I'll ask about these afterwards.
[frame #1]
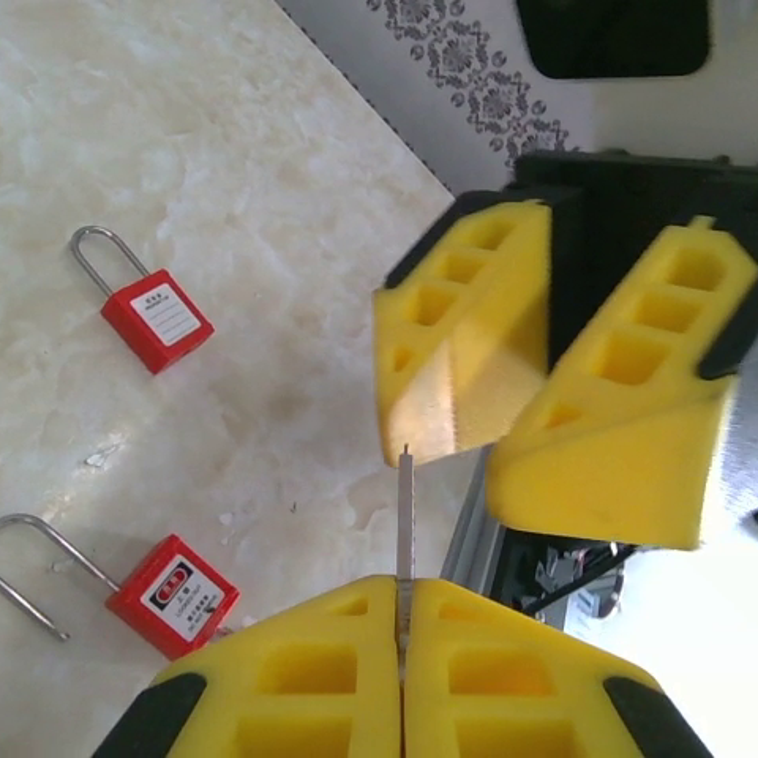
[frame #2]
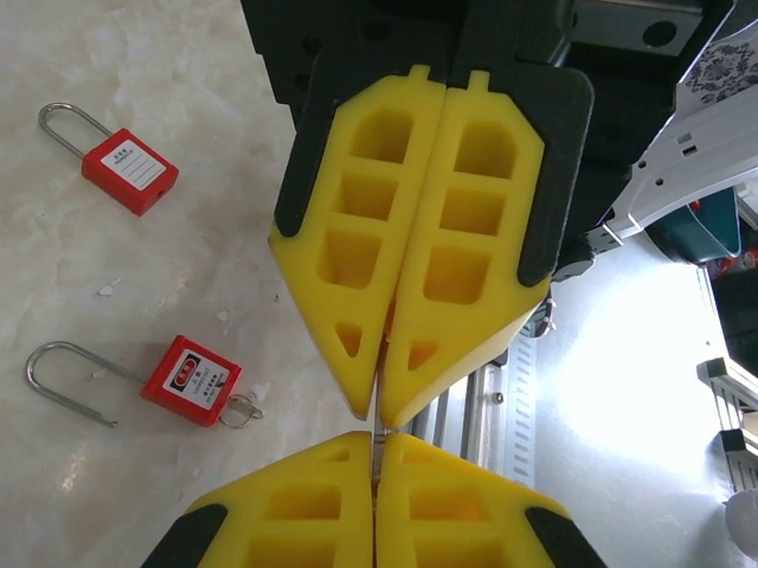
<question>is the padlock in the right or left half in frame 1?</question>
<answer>Left</answer>
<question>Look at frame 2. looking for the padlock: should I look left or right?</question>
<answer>Left</answer>
